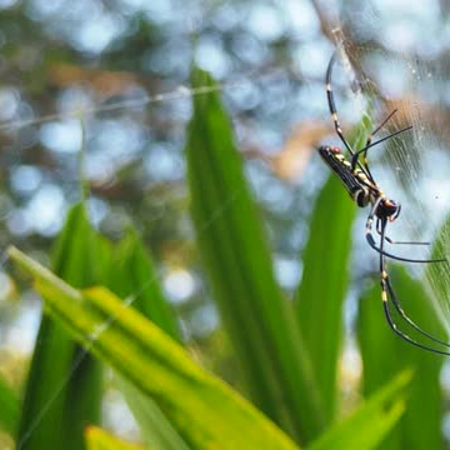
<question>How wide is the long green leaf blade located at (x=245, y=273) from the gripper's point of view (millimetres)? No need to be exact. Write numbers in words.</question>
<answer>forty-three millimetres</answer>
<question>Give me the range from the camera to the long green leaf blade located at (x=245, y=273). (in millimetres) No need to be exact. Write numbers in words.</question>
<answer>nine hundred seventy-seven millimetres</answer>
